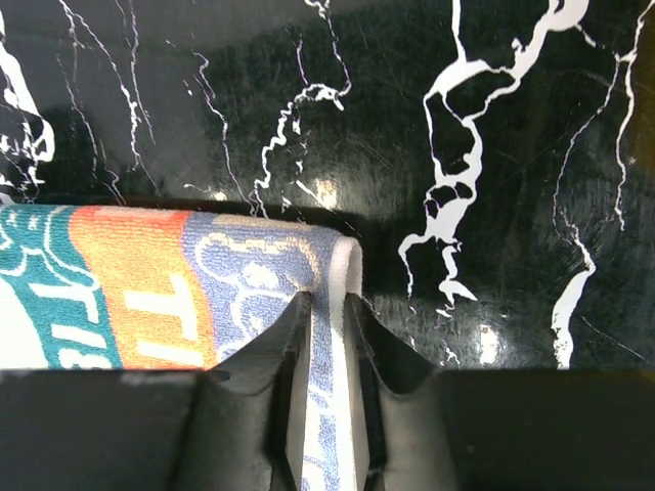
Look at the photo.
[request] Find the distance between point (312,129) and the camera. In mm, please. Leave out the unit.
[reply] 142
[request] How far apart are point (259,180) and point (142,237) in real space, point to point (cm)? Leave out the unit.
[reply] 5.5
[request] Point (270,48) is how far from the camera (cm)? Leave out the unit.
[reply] 13.7
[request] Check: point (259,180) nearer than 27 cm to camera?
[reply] yes
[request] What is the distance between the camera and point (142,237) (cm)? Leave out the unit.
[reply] 16.5
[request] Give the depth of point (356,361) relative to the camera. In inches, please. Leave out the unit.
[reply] 3.4
